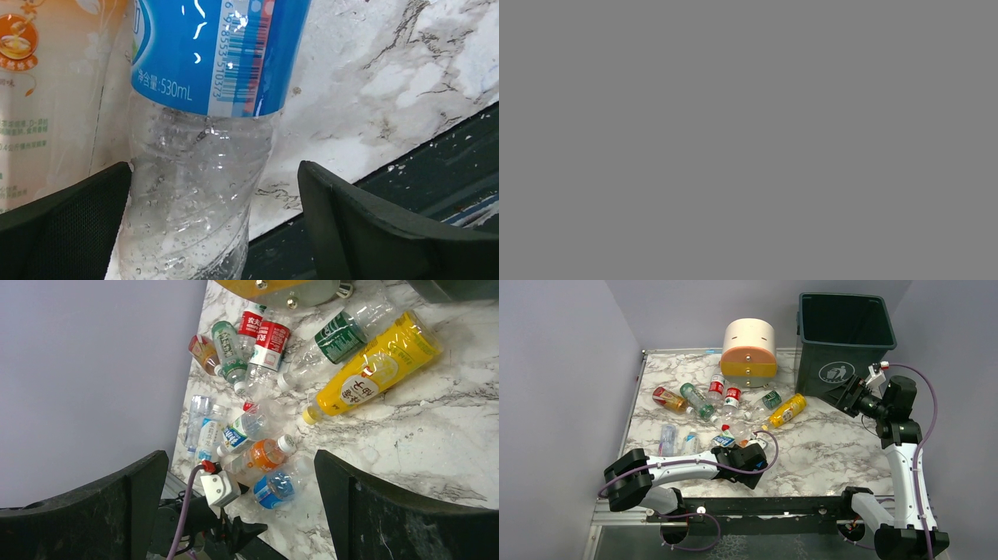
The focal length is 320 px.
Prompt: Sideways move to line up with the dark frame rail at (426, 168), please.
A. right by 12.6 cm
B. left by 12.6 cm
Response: A. right by 12.6 cm

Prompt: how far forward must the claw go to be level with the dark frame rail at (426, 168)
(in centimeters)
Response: 1.9 cm

